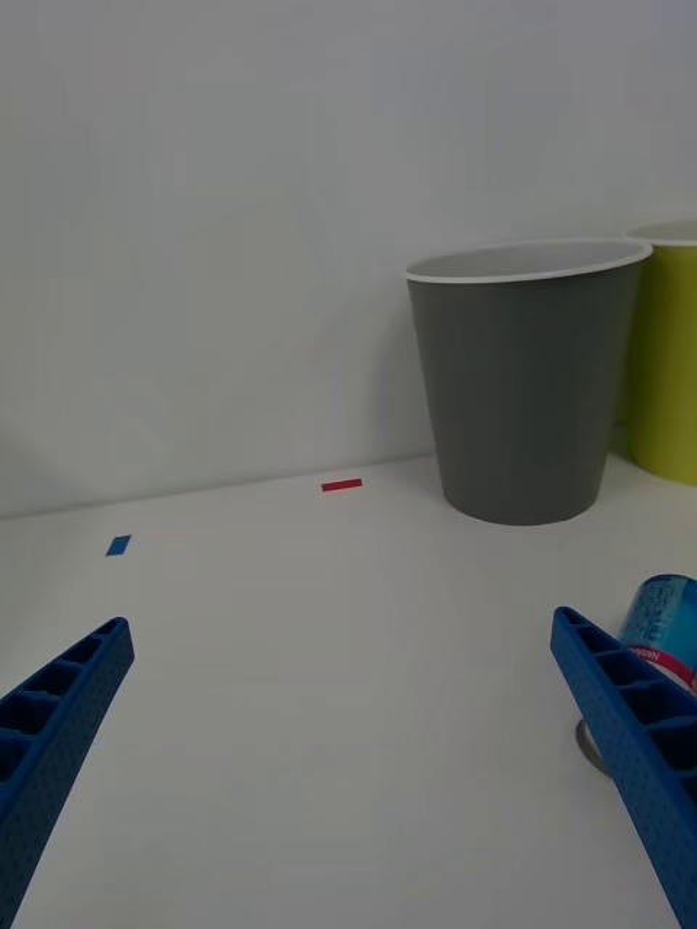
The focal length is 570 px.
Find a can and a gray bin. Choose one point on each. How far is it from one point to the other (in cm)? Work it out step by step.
Can: at (652, 637), depth ≈ 32.4 cm
Gray bin: at (523, 383), depth ≈ 45.9 cm
Difference across the image ≈ 16.8 cm
Depth difference = 45.9 - 32.4 = 13.5 cm
Total distance = √(difference across the image² + depth difference²) = √(16.8² + 13.5²) = 21.6 cm
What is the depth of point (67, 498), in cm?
68.5
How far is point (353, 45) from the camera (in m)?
0.51
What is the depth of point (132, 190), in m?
0.55
